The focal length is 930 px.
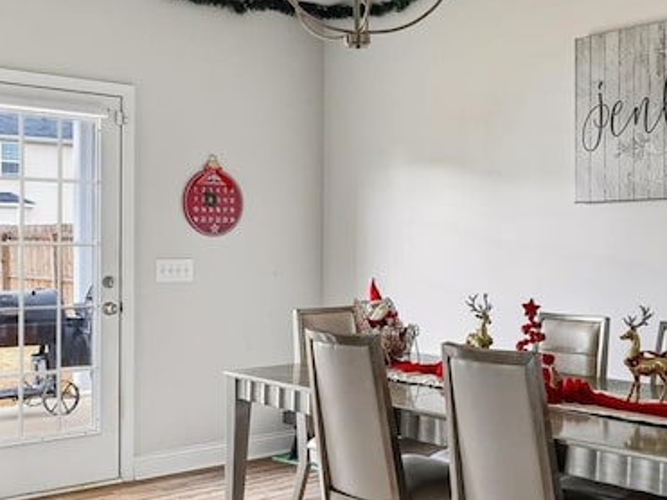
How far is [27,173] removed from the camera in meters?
4.65

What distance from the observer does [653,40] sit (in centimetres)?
380

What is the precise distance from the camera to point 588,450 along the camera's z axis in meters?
2.35

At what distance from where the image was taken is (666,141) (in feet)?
12.3

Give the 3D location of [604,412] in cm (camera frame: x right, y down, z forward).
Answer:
(80, 48, 269)

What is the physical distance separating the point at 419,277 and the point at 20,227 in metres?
2.01

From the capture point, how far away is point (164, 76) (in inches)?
201

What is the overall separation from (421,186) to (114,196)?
160 centimetres

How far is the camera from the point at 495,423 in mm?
2417

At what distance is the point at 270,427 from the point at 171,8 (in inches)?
95.3

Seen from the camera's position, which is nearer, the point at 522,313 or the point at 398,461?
the point at 398,461

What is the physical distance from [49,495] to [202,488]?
72cm

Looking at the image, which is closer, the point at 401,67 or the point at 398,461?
the point at 398,461

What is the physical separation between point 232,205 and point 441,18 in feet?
5.11

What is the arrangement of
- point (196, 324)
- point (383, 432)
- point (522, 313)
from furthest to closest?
point (196, 324)
point (522, 313)
point (383, 432)

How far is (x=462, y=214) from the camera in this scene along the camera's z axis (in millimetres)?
4772

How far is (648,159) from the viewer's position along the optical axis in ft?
12.5

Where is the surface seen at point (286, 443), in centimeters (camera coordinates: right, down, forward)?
(-27, 114, 556)

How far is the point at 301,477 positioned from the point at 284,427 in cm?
159

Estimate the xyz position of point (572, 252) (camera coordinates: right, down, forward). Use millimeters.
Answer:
(1094, 13, 4195)

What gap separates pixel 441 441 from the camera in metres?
2.83

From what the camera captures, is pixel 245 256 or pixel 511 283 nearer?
pixel 511 283

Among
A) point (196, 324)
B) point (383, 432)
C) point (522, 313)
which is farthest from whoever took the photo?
point (196, 324)
